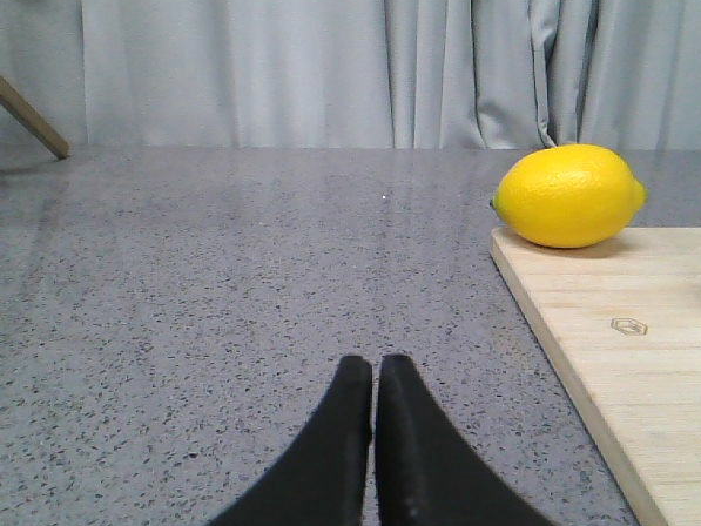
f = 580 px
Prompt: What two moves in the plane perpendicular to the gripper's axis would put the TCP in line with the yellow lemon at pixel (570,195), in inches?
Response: right 4.7 inches; down 1.1 inches

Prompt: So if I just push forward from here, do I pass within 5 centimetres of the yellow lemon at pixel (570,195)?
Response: no

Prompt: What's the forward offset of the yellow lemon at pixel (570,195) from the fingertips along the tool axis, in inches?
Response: 9.2 inches

